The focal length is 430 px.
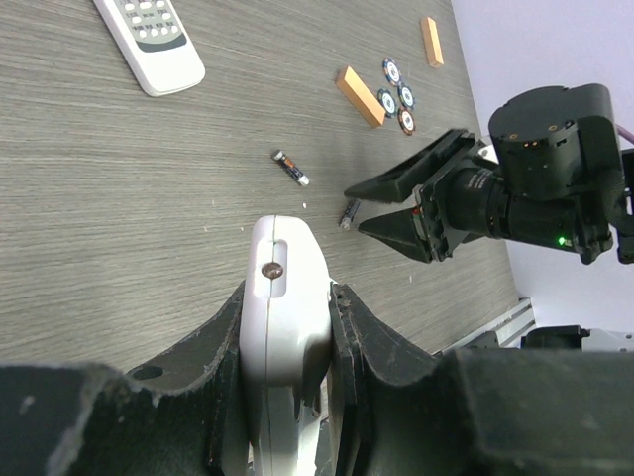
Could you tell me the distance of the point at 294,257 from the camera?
0.104 meters

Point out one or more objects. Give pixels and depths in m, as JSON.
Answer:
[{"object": "white remote control", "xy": [278, 259], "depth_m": 0.103}]

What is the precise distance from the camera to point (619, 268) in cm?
71.1

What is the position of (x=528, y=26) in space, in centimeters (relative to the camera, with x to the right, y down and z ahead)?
(37.6, -37.7, 76.6)

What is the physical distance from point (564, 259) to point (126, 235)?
74.3 cm

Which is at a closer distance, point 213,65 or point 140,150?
point 140,150

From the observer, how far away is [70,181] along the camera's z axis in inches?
10.04

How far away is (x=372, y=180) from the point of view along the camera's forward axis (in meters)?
0.408

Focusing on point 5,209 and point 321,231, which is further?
point 321,231

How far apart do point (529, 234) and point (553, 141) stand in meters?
0.090

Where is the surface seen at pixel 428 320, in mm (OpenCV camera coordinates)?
(138, 102, 533)

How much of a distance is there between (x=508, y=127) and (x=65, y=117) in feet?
0.919

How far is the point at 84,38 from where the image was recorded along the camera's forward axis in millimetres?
278

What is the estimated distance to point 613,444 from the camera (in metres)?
0.032

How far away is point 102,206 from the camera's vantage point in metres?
0.266

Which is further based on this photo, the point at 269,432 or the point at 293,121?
the point at 293,121

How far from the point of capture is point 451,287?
0.595 m

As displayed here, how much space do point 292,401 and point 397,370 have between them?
0.029 m
